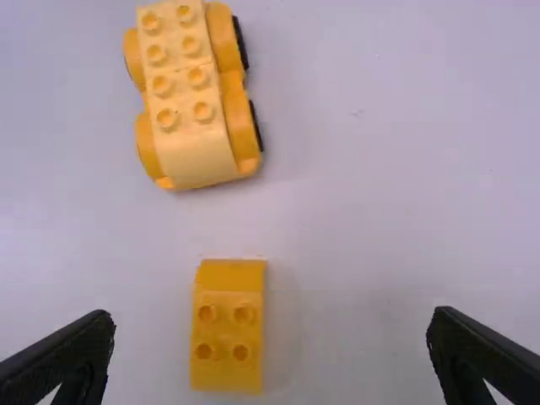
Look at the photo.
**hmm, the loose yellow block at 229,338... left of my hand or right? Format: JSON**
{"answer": "left"}

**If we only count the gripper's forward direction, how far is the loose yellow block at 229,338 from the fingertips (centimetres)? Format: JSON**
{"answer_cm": 3.3}

